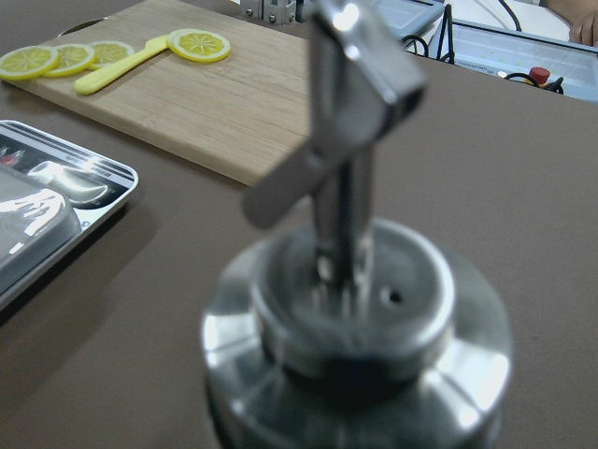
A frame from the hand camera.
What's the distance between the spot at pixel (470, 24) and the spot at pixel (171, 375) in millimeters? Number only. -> 835
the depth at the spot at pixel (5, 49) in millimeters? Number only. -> 461
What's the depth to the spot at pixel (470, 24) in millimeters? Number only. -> 812
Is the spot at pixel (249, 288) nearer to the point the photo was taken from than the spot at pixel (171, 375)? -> Yes
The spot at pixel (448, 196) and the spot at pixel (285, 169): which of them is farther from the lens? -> spot at pixel (448, 196)
